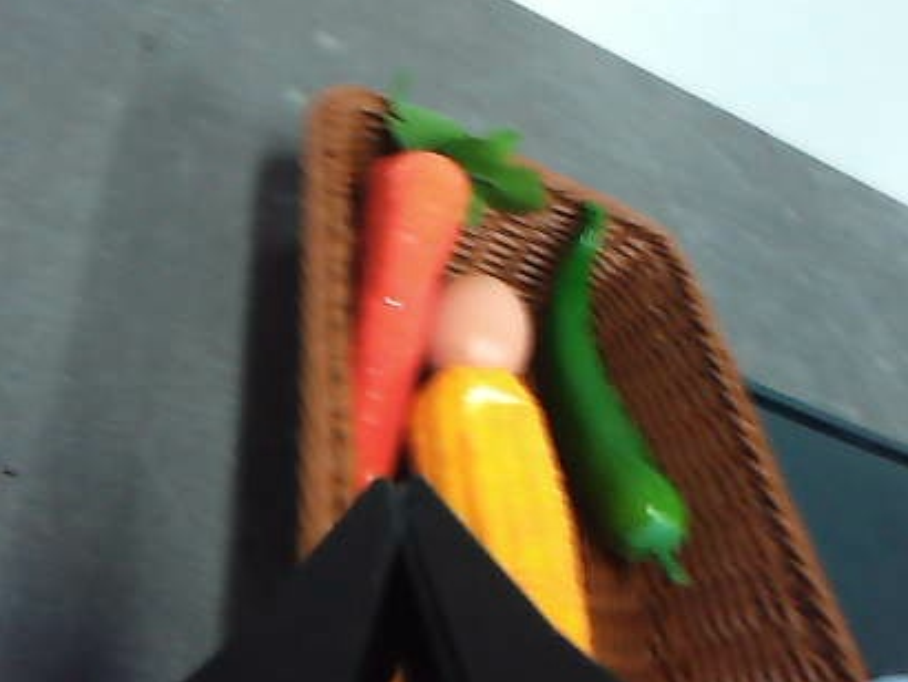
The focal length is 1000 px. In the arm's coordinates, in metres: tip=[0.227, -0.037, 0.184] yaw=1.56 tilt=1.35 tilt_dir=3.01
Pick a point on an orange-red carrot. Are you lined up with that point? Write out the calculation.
Orange-red carrot: at (404, 297)
Going straight down, the gripper lands: below the image
Offset right in the image: about 0.060 m
Offset up in the image: about 0.207 m
Image right, in the arm's axes = (cos(yaw), sin(yaw)) = (cos(1.56), sin(1.56)) = (0.011, 1.000)
Image up, in the arm's axes = (-sin(yaw), cos(yaw)) = (-1.000, 0.011)
Move = offset right * image right + offset up * image up = 0.060 * (0.011, 1.000) + 0.207 * (-1.000, 0.011) = (-0.206, 0.062) m
Target = tip + move = (0.227, -0.037) + (-0.206, 0.062) = (0.021, 0.025) m
Distance to move = sqrt((-0.206)^2 + 0.062^2) = 0.215 m
Lined up (within 0.02 m)? 0.215 >= 0.02, so no
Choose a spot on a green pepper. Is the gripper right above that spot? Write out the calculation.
Green pepper: at (605, 426)
Going straight down, the gripper lands: below the image
Offset right in the image: about 0.156 m
Offset up in the image: about 0.201 m
Image right, in the arm's axes = (cos(yaw), sin(yaw)) = (cos(1.56), sin(1.56)) = (0.011, 1.000)
Image up, in the arm's axes = (-sin(yaw), cos(yaw)) = (-1.000, 0.011)
Move = offset right * image right + offset up * image up = 0.156 * (0.011, 1.000) + 0.201 * (-1.000, 0.011) = (-0.199, 0.158) m
Target = tip + move = (0.227, -0.037) + (-0.199, 0.158) = (0.028, 0.121) m
Distance to move = sqrt((-0.199)^2 + 0.158^2) = 0.254 m
Lined up (within 0.02 m)? 0.254 >= 0.02, so no
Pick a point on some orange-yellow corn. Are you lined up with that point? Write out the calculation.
Orange-yellow corn: at (497, 486)
Going straight down, the gripper lands: below the image
Offset right in the image: about 0.092 m
Offset up in the image: about 0.130 m
Image right, in the arm's axes = (cos(yaw), sin(yaw)) = (cos(1.56), sin(1.56)) = (0.011, 1.000)
Image up, in the arm's axes = (-sin(yaw), cos(yaw)) = (-1.000, 0.011)
Move = offset right * image right + offset up * image up = 0.092 * (0.011, 1.000) + 0.130 * (-1.000, 0.011) = (-0.129, 0.093) m
Target = tip + move = (0.227, -0.037) + (-0.129, 0.093) = (0.098, 0.056) m
Distance to move = sqrt((-0.129)^2 + 0.093^2) = 0.159 m
Lined up (within 0.02 m)? 0.159 >= 0.02, so no
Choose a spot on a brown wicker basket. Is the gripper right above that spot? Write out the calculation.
Brown wicker basket: at (718, 463)
Going straight down, the gripper lands: below the image
Offset right in the image: about 0.200 m
Offset up in the image: about 0.191 m
Image right, in the arm's axes = (cos(yaw), sin(yaw)) = (cos(1.56), sin(1.56)) = (0.011, 1.000)
Image up, in the arm's axes = (-sin(yaw), cos(yaw)) = (-1.000, 0.011)
Move = offset right * image right + offset up * image up = 0.200 * (0.011, 1.000) + 0.191 * (-1.000, 0.011) = (-0.189, 0.202) m
Target = tip + move = (0.227, -0.037) + (-0.189, 0.202) = (0.038, 0.165) m
Distance to move = sqrt((-0.189)^2 + 0.202^2) = 0.277 m
Lined up (within 0.02 m)? 0.277 >= 0.02, so no
